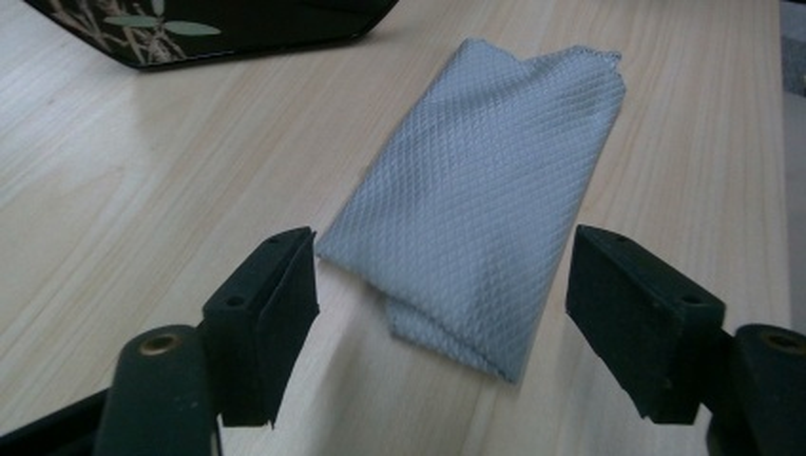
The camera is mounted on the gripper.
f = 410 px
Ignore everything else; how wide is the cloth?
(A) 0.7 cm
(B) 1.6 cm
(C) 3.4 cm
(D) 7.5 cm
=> (D) 7.5 cm
